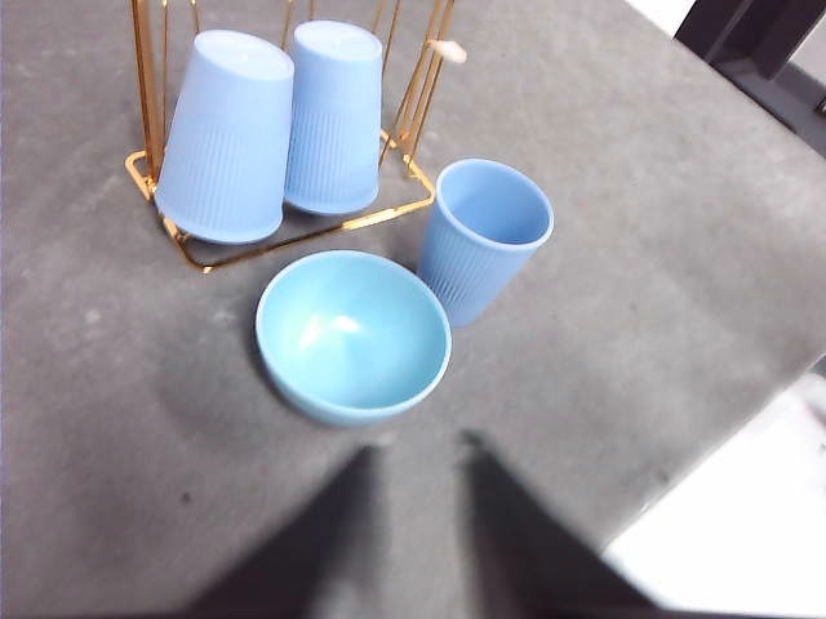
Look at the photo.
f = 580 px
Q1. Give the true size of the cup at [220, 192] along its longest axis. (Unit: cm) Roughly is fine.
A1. approximately 13 cm

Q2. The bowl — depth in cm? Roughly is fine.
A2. approximately 41 cm

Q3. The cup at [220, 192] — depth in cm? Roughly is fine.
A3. approximately 36 cm

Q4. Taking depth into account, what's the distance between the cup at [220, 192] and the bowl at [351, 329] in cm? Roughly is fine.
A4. approximately 12 cm

